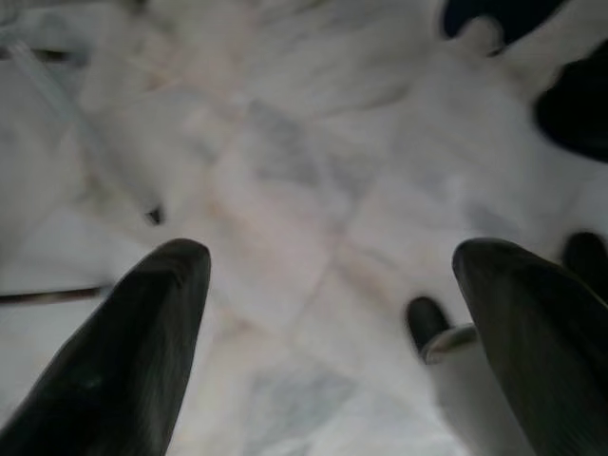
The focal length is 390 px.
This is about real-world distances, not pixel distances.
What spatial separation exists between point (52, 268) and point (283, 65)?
65.1 cm

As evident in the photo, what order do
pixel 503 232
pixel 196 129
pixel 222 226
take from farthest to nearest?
pixel 196 129 > pixel 222 226 > pixel 503 232

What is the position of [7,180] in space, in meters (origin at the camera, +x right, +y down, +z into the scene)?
(-0.664, -0.107, 0.842)

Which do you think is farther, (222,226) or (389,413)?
(222,226)

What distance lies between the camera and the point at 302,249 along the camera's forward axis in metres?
0.646

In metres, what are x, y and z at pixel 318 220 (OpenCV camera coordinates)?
(0.018, -0.012, 0.647)

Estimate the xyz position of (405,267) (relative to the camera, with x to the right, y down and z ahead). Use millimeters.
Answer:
(156, 63, 618)

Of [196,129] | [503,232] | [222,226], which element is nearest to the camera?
[503,232]

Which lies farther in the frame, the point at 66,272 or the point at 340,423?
the point at 66,272

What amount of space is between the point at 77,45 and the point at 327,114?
0.578 meters

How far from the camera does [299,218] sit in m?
0.653

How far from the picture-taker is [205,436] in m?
0.650

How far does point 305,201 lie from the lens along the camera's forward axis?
0.656 m

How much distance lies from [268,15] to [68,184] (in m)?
0.559

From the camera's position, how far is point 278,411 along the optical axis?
0.633 meters

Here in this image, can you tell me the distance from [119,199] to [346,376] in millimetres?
571

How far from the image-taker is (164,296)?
0.067m

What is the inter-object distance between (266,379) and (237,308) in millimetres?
127

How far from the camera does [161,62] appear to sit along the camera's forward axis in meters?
0.811

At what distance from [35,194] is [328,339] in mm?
707

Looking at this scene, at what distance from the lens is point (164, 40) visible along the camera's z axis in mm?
814

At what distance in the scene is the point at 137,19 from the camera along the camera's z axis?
82.0cm
